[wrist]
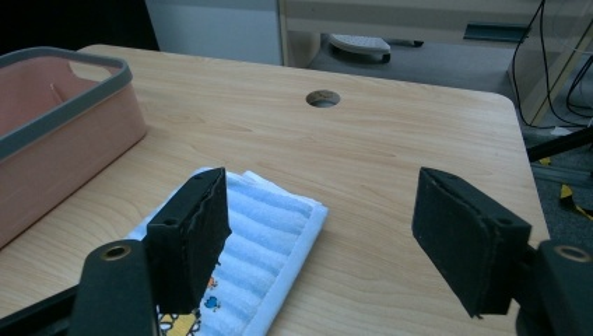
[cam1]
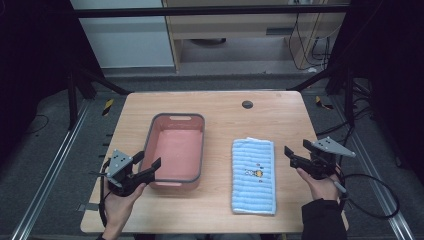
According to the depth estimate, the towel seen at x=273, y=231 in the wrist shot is 9.7 inches from the camera.
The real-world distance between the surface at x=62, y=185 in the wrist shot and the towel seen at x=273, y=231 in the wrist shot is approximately 8.8 inches.
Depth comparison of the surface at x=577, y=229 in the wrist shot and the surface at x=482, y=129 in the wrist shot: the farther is the surface at x=577, y=229 in the wrist shot.
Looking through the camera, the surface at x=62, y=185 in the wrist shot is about 11.8 inches away.
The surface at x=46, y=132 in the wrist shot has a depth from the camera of 10.6 inches.
